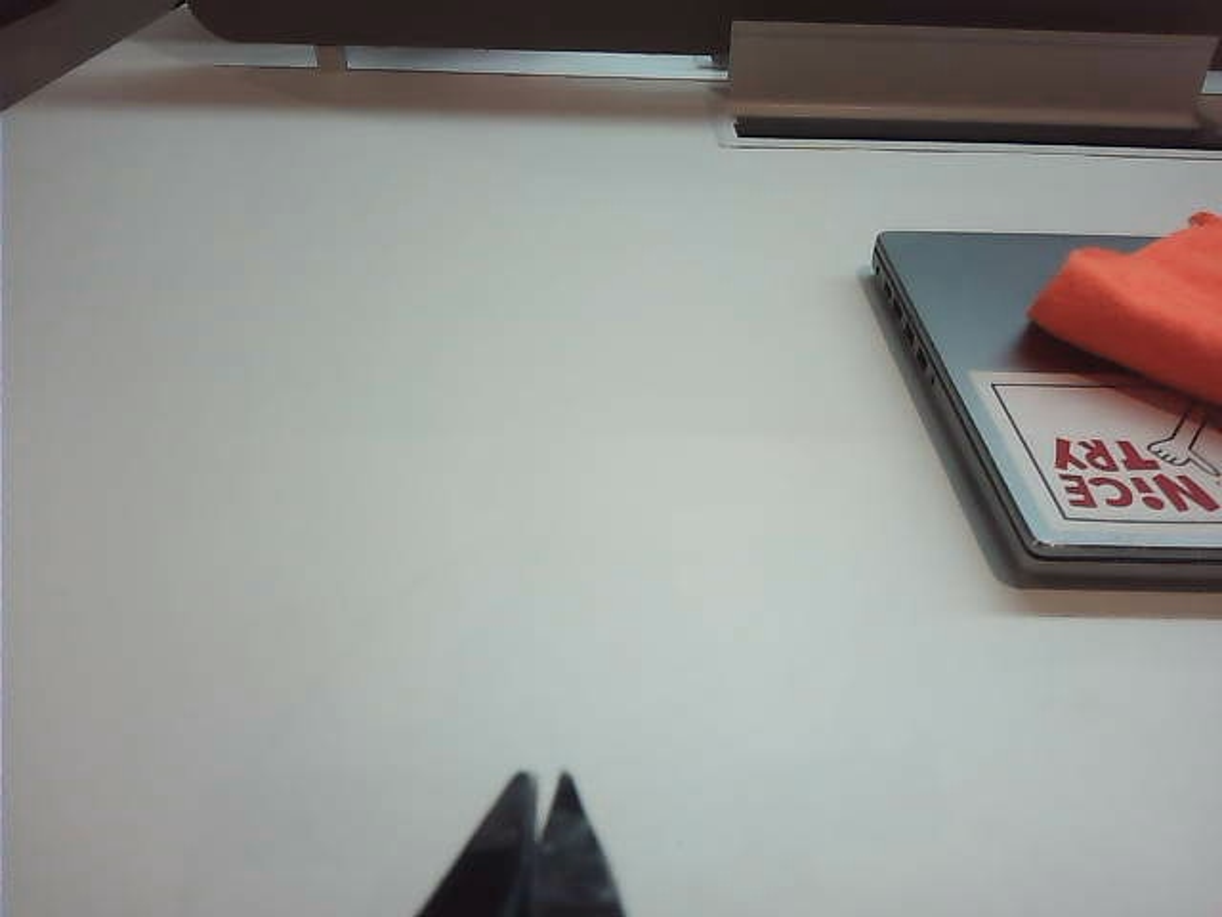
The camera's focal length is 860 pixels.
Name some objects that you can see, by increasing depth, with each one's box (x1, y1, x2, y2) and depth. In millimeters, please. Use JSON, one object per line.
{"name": "gray laptop", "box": [873, 231, 1222, 588], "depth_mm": 296}
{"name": "orange cloth", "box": [1029, 212, 1222, 403], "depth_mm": 319}

